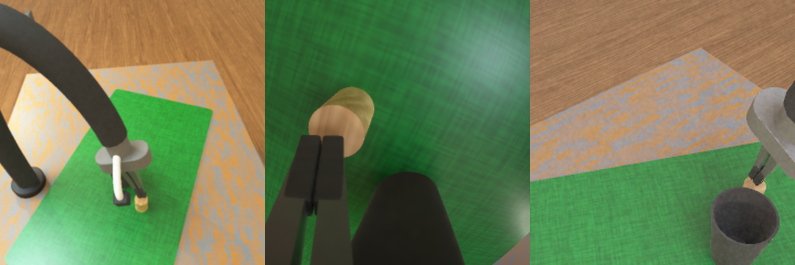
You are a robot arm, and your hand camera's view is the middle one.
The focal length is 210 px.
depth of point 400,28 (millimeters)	129
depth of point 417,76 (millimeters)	143
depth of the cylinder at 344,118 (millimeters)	109
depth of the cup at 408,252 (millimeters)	93
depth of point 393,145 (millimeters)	165
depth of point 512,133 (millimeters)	162
